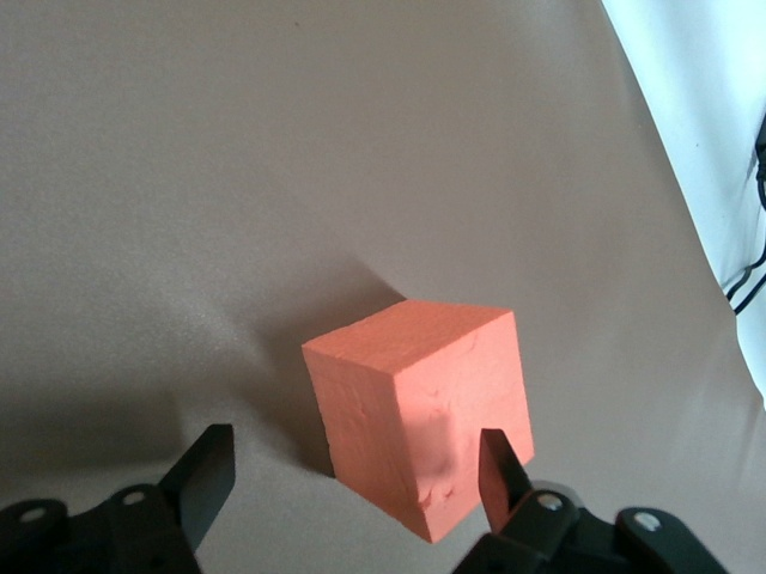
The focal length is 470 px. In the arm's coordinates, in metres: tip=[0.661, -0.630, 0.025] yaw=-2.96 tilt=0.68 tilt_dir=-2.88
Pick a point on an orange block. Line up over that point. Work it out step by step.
Orange block: pixel (411, 379)
Where the gripper would land: (357, 467)
Error right in the picture ≈ -0.001 m
Error up in the picture ≈ 0.037 m
Picture right, in the arm's axes = (cos(yaw), sin(yaw)) = (cos(-2.96), sin(-2.96)) = (-0.984, -0.181)
Picture up, in the arm's axes = (-sin(yaw), cos(yaw)) = (0.181, -0.984)
Move = error right * picture right + error up * picture up = -0.001 * (-0.984, -0.181) + 0.037 * (0.181, -0.984) = (0.008, -0.036) m
Target = tip + move = (0.661, -0.630) + (0.008, -0.036) = (0.669, -0.666) m
Distance to move = sqrt(0.008^2 + (-0.036)^2) = 0.037 m
Lined up before the move (within 0.02 m)? 0.037 >= 0.02, so no
